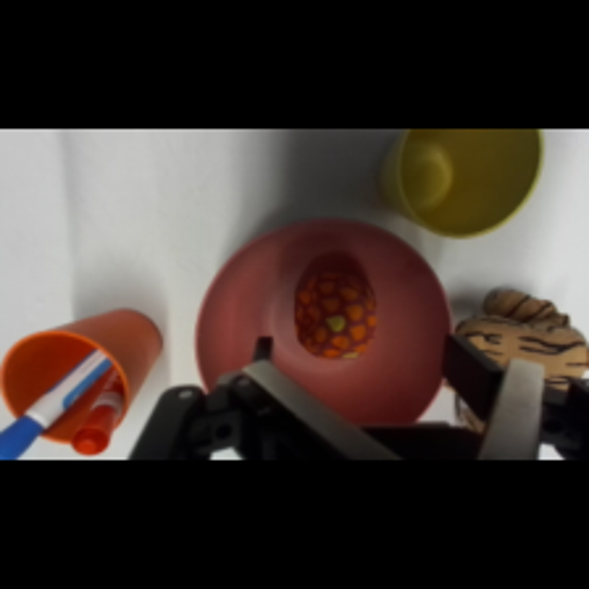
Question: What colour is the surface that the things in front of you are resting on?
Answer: They're resting on a plain white or pale grey surface.

Question: How far into the scene is the orange-red cup @ (132,337), counting from the camera in millimeters? Roughly is fine. Number only.
Answer: 228

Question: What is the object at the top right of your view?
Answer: It's a yellow cup.

Question: Is the breadth of the object @ (335,308) smaller than 20 millimeters?
Answer: no

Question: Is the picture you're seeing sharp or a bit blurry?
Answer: It's a bit blurry, with fine details looking soft.

